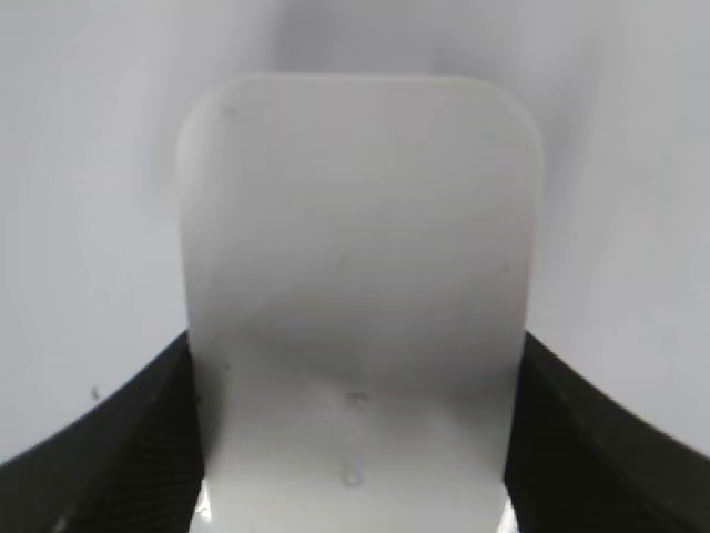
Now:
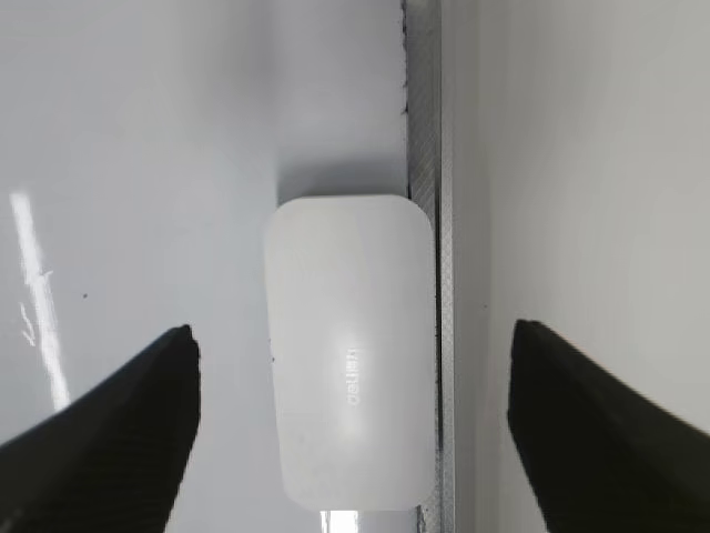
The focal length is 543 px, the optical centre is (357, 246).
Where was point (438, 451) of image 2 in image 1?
out of view
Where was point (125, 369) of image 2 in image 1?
on the gripper
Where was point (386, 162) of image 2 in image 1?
out of view
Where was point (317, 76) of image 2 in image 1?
out of view
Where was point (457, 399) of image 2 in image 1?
out of view
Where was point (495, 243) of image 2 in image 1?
out of view
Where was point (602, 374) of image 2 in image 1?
on the gripper
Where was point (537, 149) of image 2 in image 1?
out of view
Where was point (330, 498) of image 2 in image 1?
out of view
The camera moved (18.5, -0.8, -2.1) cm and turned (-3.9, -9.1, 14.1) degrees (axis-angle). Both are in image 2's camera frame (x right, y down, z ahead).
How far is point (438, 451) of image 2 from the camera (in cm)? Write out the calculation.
In image 1: out of view, so can't triangulate
Depth ~ 25.2 cm
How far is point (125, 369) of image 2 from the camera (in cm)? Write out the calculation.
In image 1: it moves with the camera, so can't triangulate
Depth ~ 9.7 cm
